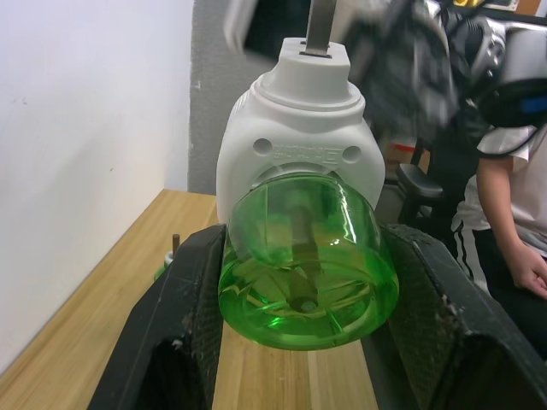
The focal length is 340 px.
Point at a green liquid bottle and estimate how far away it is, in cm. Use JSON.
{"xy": [308, 284], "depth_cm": 7.3}
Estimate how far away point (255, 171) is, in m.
0.095
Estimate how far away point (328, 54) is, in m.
0.091
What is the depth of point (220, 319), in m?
0.081
